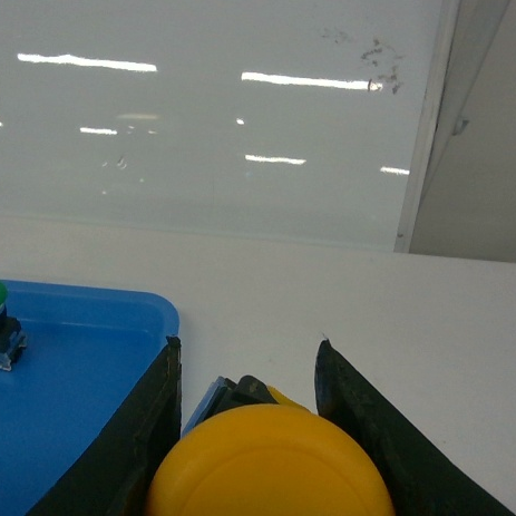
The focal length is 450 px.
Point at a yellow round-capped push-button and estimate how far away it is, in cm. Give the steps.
Pixel: (258, 459)
Edge pixels: (164, 460), (370, 460)
Apparent size = 370 - 164 = 206 px
Real size ≈ 3.1 cm
Depth = focal length * real size / apparent size = 450 * 3.1 / 206 = 6.8 cm
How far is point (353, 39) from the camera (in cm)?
50.5
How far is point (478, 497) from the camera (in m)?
0.062
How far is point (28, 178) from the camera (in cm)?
56.1
